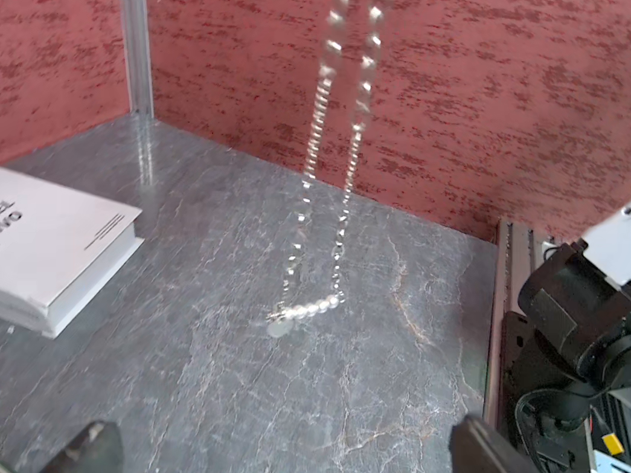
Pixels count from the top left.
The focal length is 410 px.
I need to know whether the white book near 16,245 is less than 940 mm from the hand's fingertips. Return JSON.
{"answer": true}
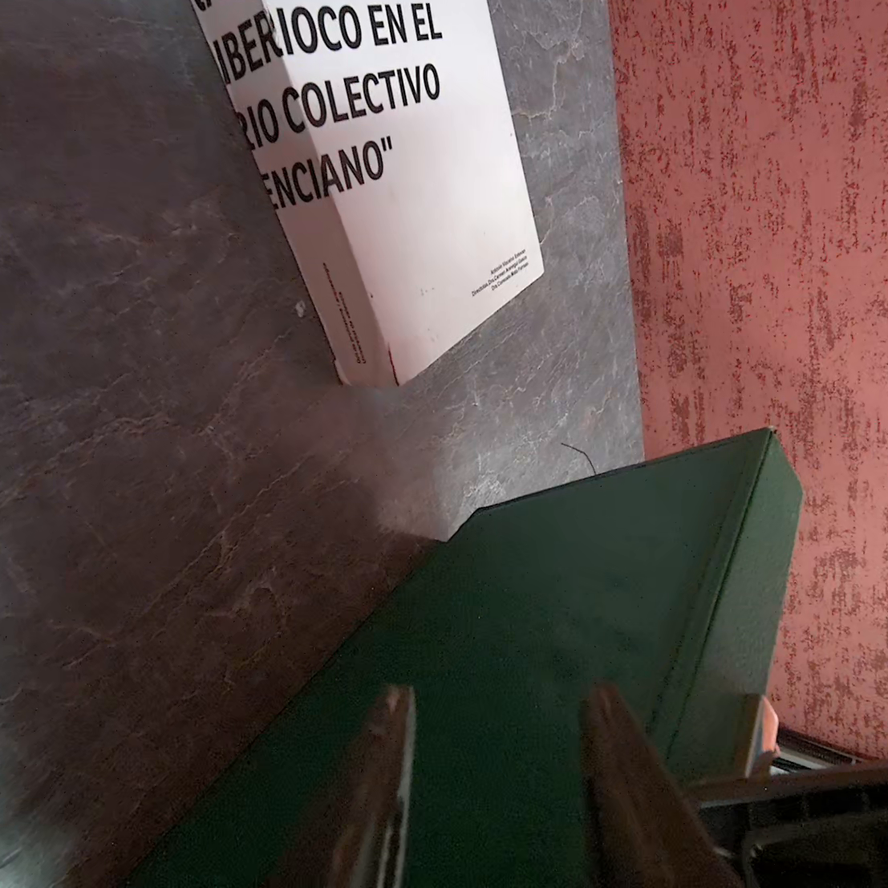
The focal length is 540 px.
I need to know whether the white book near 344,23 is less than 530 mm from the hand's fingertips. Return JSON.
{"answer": true}
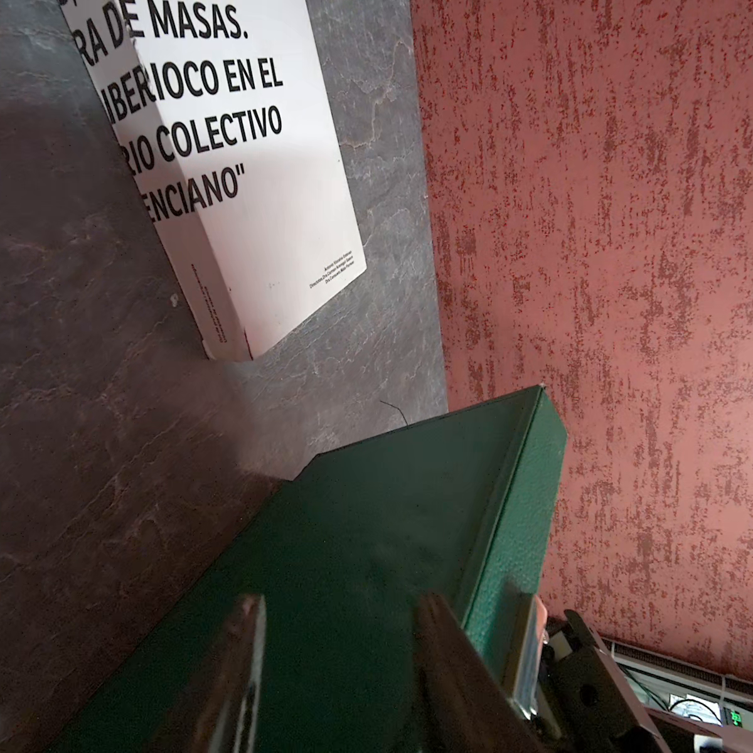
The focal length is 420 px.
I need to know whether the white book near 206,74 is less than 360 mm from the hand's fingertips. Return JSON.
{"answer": true}
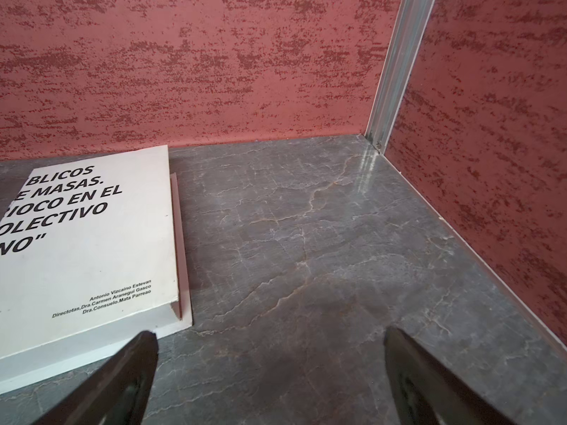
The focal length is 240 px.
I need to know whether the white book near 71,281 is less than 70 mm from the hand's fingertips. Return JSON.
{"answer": false}
